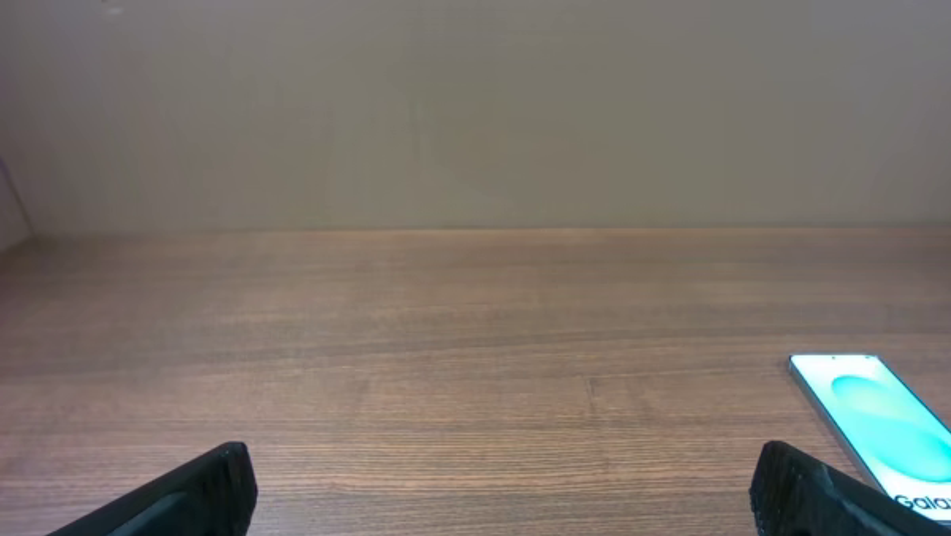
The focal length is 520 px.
How far would my fingertips travel in a straight line to get to the phone @ (899, 443)? -> ~0.339m
